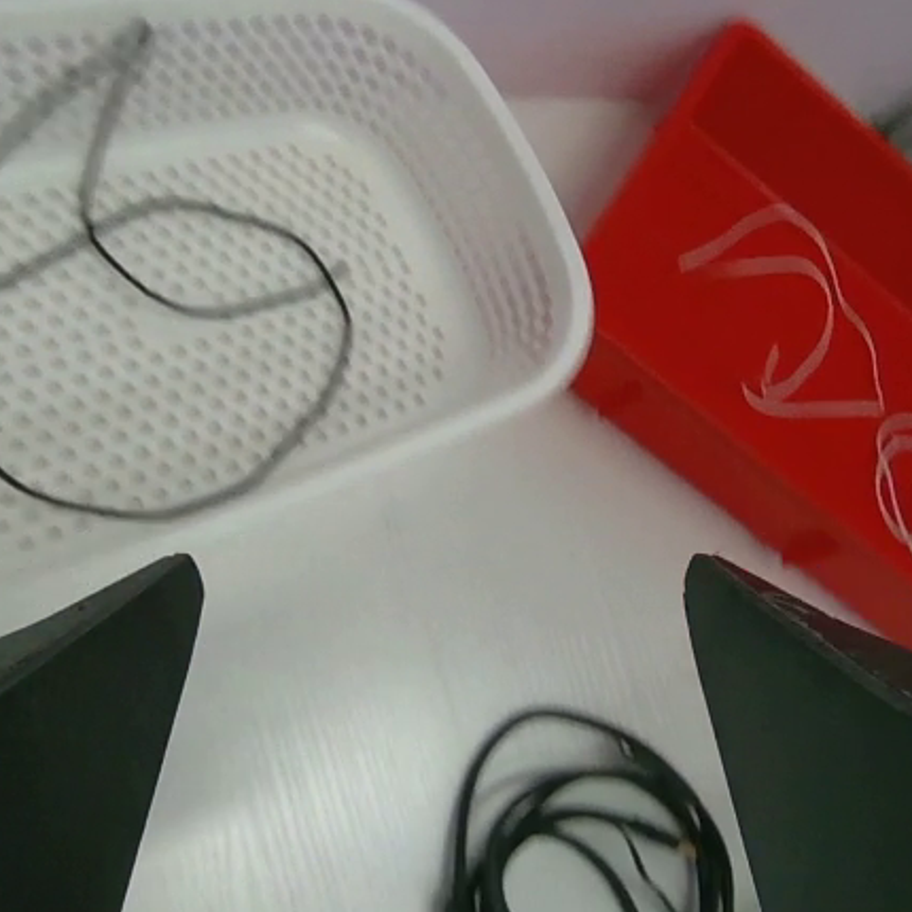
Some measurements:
(1) To spot the white basket @ (312,104) near the beginning of an edge-to-edge sweep of the photo, should the sweep begin at the right or left edge?
Solution: Left.
(2) If only the right half of the picture were blacked out, would the red tray @ (713,370) be mostly blacked out too?
Solution: Yes.
(3) Which half of the frame is the better place to drop a tool that must not touch the part of the white basket @ (312,104), left or right?
Solution: Right.
(4) Suppose the lens faces north horizontally: is the red tray @ (713,370) more to the west or east of the image centre?
Solution: East.
